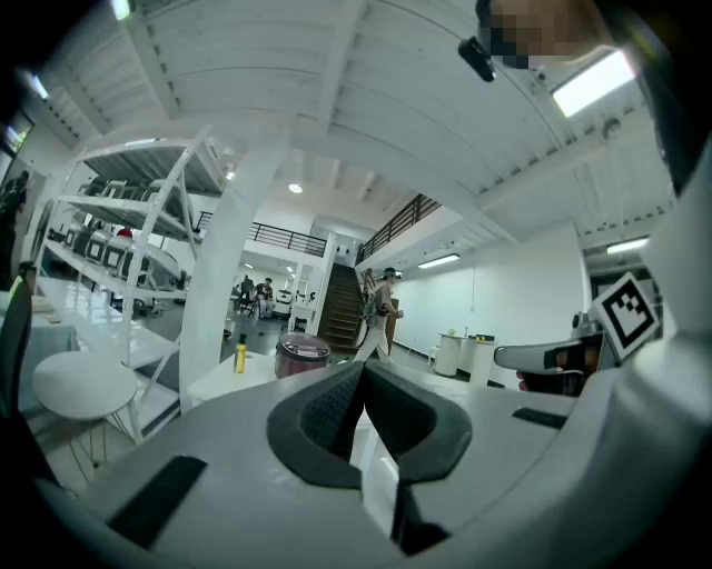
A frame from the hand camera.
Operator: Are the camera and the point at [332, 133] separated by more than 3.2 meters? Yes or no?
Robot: No.
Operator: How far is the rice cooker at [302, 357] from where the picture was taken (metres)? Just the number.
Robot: 0.64
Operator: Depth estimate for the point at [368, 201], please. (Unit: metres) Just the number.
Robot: 7.71
